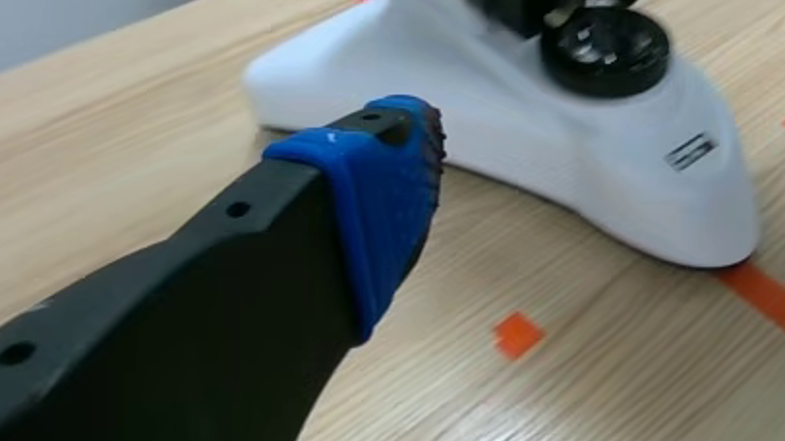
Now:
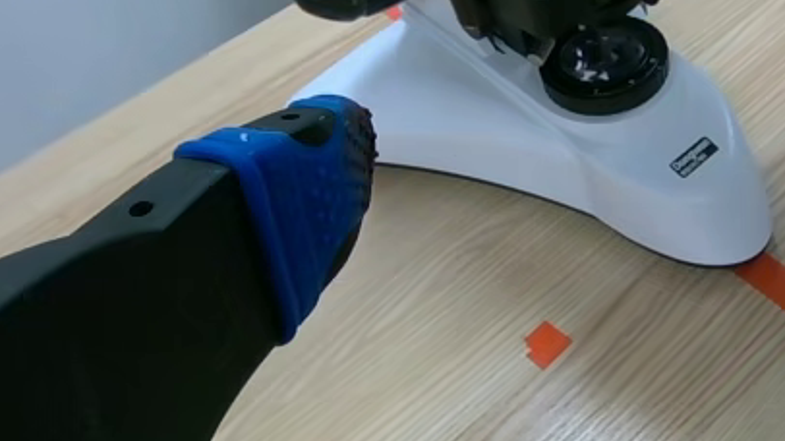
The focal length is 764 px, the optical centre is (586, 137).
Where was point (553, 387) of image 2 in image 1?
[524, 380]
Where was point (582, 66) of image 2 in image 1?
[585, 49]
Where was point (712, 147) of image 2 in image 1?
[709, 145]
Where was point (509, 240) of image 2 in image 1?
[480, 229]
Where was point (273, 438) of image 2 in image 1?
hidden
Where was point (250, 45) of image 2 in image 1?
[204, 12]
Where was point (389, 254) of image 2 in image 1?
hidden
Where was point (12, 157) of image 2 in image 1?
out of view
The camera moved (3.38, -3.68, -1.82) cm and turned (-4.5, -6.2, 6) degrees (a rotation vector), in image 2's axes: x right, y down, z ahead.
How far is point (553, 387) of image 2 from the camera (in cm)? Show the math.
In image 1: (524, 380)
Lens distortion: small
With the camera's turn undone = (524, 380) rotated by (4.5, 6.2, -6) degrees = (629, 316)
Parallax in x = 629 - 553 = 76 px
Pixels from centre = 629 - 586 = 43 px
Depth = (focal length · move right - pixels from centre · move ahead) / parallax = (764 · 3.38 - 43 · (-1.82)) / 76 = (2582.32 - (-78.26)) / 76 = 2660.58 / 76 = 35.0 cm
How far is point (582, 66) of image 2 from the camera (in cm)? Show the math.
In image 1: (585, 49)
Lens distortion: small
With the camera's turn undone = (585, 49) rotated by (4.5, 6.2, -6) degrees = (656, -17)
Parallax in y = -17 - 66 = -83 px
Pixels from centre = -17 - 137 = -154 px
Depth = (focal length · move down - pixels from centre · move ahead) / parallax = (764 · (-3.68) - (-154) · (-1.82)) / (-83) = (-2811.52 - 280.28) / (-83) = -3091.8 / (-83) = 37.3 cm
